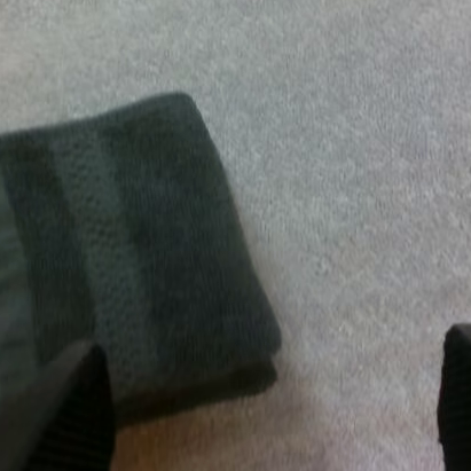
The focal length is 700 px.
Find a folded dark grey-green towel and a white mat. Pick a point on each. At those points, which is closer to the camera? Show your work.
Folded dark grey-green towel: pixel (101, 252), depth ~ 32.7 cm
White mat: pixel (413, 93), depth ~ 37.3 cm
Depths: 32.7 < 37.3
Answer: folded dark grey-green towel
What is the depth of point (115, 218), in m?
0.328
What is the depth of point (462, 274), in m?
0.345
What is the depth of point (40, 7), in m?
0.410
